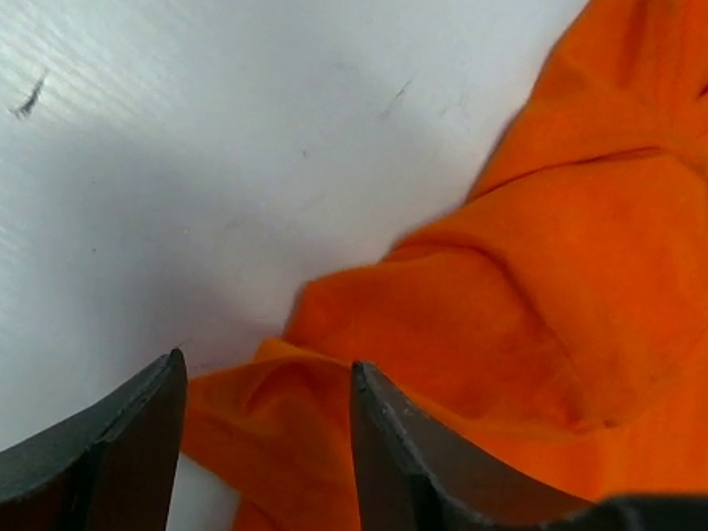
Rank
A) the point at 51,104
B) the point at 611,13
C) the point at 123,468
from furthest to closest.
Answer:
the point at 611,13 > the point at 51,104 > the point at 123,468

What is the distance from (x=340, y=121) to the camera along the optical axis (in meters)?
0.19

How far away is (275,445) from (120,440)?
97 millimetres

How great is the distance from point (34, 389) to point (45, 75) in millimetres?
85

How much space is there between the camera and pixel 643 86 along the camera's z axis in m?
0.23

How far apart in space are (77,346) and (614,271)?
0.550ft

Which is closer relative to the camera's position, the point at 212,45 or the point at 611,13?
the point at 212,45

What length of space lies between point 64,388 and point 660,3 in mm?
234

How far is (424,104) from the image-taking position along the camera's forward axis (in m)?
0.20

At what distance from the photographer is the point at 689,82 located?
9.43 inches

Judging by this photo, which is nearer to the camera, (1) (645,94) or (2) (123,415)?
(2) (123,415)

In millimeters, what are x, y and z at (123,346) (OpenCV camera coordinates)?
(-67, 24, 175)

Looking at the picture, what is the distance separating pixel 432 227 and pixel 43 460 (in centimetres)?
14.6

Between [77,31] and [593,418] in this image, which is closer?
[77,31]

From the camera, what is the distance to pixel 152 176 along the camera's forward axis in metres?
0.17

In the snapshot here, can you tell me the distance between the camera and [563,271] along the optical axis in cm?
19.9

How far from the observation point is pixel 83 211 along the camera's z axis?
165mm

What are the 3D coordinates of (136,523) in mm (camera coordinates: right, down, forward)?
(-37, 44, 101)

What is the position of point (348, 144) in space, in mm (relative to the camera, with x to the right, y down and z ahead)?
(-2, -37, 195)

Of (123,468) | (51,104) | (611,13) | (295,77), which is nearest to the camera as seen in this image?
(123,468)

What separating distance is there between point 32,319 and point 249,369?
6.2 cm

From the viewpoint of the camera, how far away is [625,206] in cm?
21.3

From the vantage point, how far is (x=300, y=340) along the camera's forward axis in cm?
19.5
